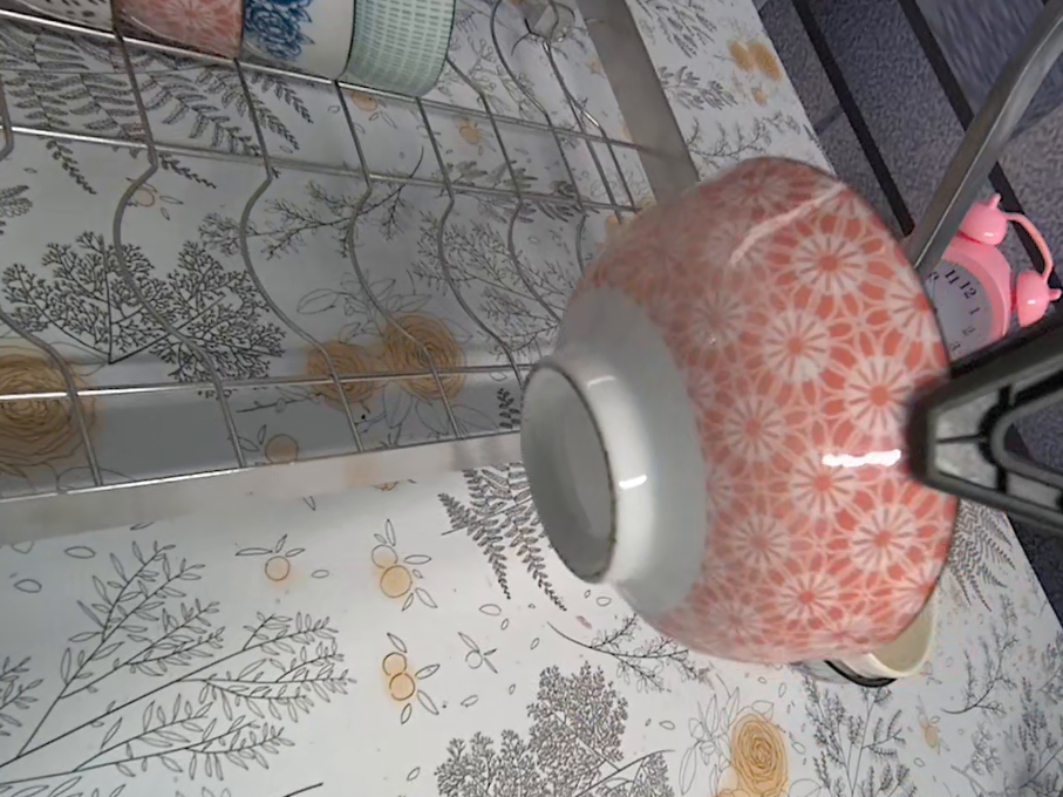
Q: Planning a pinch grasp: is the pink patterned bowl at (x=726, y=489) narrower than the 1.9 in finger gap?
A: no
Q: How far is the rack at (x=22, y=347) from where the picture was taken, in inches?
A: I'd estimate 9.8 in.
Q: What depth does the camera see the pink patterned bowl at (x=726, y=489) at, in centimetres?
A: About 14.7 cm.
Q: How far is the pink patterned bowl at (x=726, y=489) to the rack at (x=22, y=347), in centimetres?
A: Roughly 23.5 cm.
